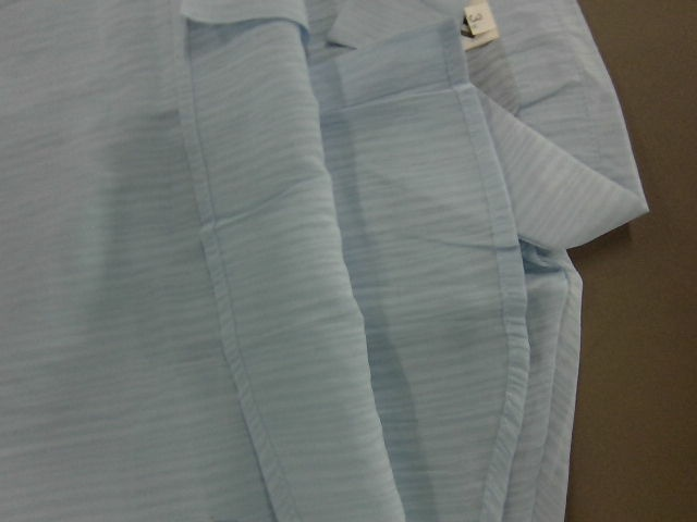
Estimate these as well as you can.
Input: Pick the nearer of the spot at pixel <600, 273> and the spot at pixel <62, 133>.
Output: the spot at pixel <600, 273>
Input: Depth estimate for the spot at pixel <45, 287>, please. (in centimeters)
Output: about 23.8 centimetres
Input: Kindly provide the distance between the spot at pixel <253, 265> and the spot at pixel <600, 273>. (in centimeters)
Output: about 15.2 centimetres
Input: Please compute the straight-line distance between the spot at pixel <62, 133> and the spot at pixel <376, 460>. (in centimeters)
Output: about 22.0 centimetres
Input: Camera-to-spot at pixel <253, 265> range? (in centimeters)
Output: about 22.8 centimetres
Input: Along the viewing direction, how far away is the spot at pixel <503, 94>? (in centimeters)
Output: about 23.4 centimetres
